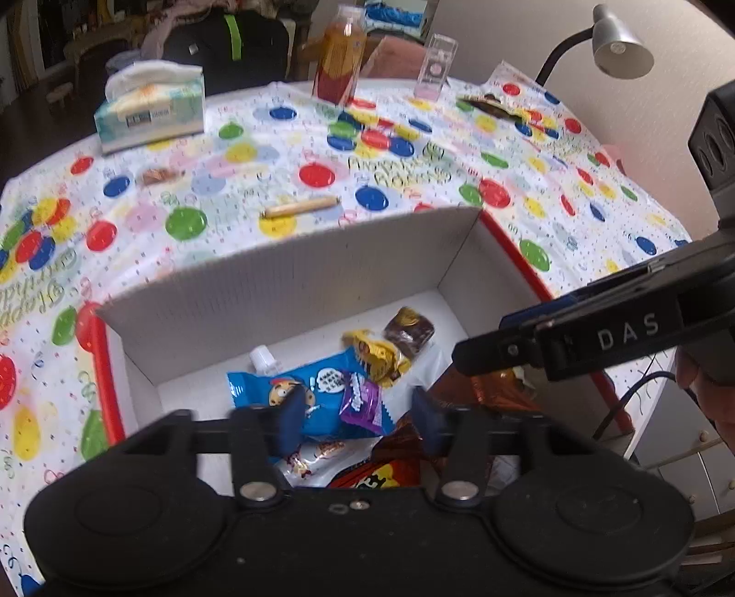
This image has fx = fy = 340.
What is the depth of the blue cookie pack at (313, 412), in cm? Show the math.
Physical span ~ 4.6 cm
Opposite edges: (303, 365), (319, 440)
Span in the image = sqrt((319 - 303)**2 + (440 - 365)**2) = 77 px
Distance from the camera = focal length * physical span / span in the image = 340 * 4.6 / 77 = 20.3 cm
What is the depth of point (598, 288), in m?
0.158
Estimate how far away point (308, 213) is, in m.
0.355
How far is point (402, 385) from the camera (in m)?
0.269
